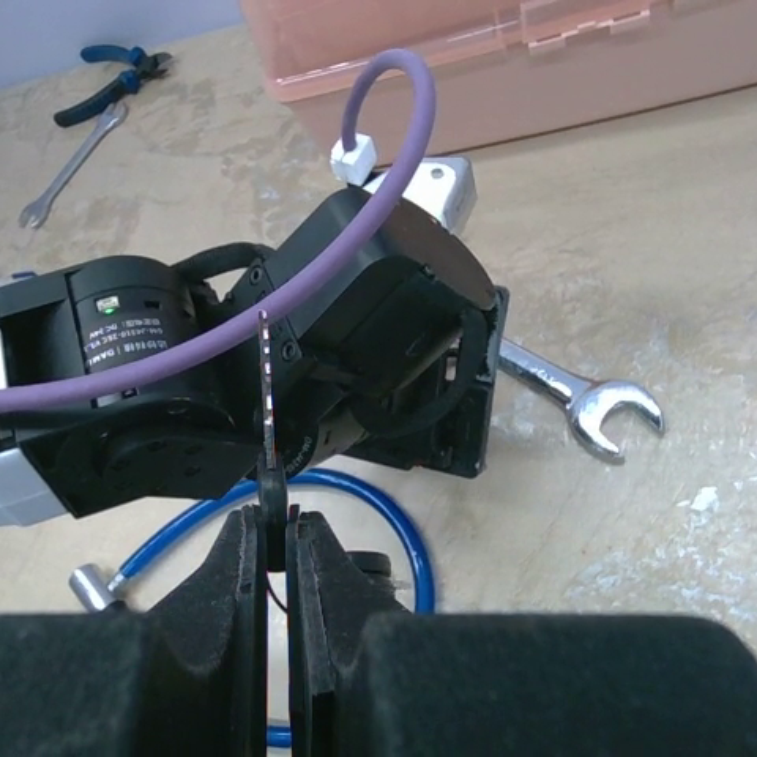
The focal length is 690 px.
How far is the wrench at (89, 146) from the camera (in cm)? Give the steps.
True size: about 17.1 cm
Edges: (25, 225), (124, 104)
Size in the image = sqrt((124 - 25)^2 + (225 - 104)^2) = 156 px
Depth = focal length * true size / size in the image = 690 * 17.1 / 156 = 75.6 cm
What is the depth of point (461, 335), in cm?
24.8
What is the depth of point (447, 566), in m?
0.416
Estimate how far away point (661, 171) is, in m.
0.464
